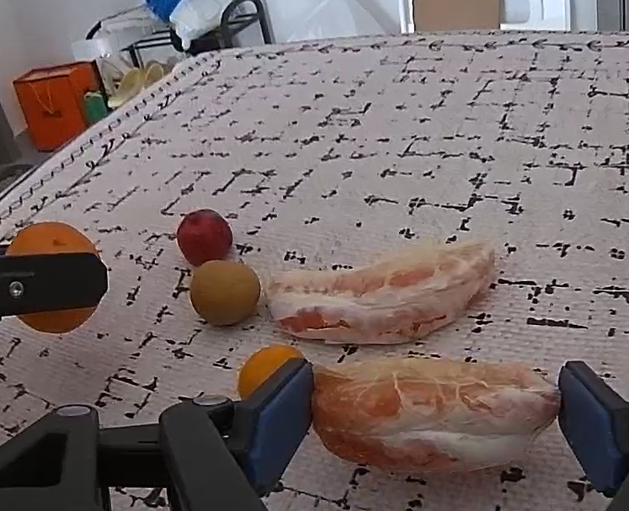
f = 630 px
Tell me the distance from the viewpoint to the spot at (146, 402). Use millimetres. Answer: about 221 mm
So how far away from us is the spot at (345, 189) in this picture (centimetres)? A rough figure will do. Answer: about 29 cm
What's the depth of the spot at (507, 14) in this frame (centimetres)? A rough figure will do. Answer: about 153 cm
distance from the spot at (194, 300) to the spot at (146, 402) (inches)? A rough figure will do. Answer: about 2 in
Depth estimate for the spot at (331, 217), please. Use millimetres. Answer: about 278 mm
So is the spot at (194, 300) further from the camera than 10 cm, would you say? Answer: yes
